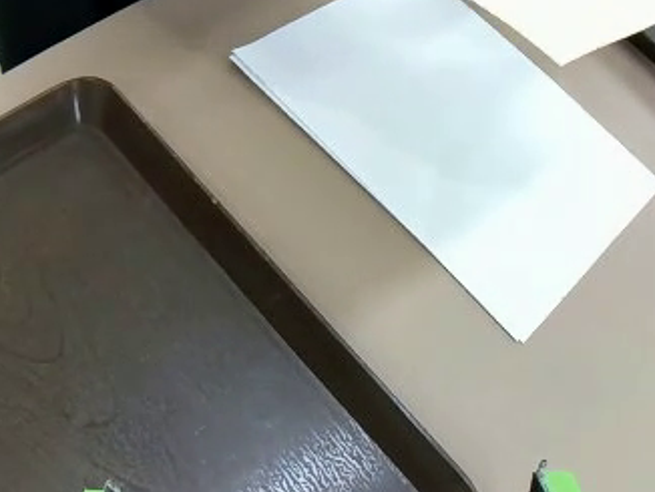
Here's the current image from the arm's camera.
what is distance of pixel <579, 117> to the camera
From where the picture was taken, pixel <579, 117> is about 0.578 m away.
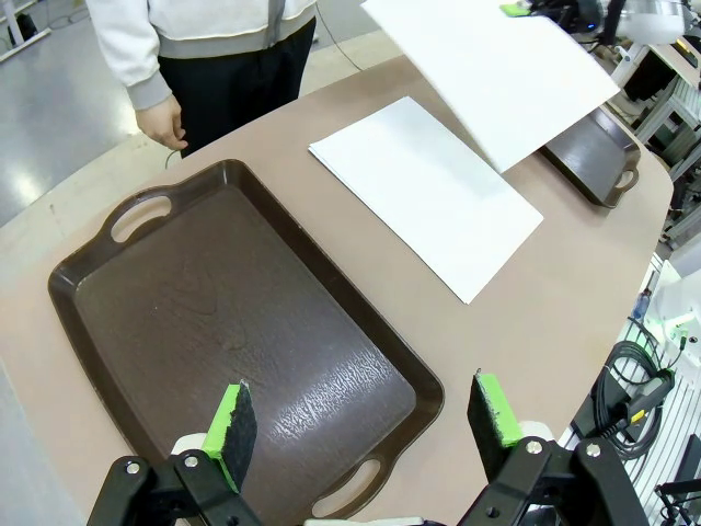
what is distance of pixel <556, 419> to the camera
From where the picture was taken, pixel <556, 419> is about 0.421 m away.
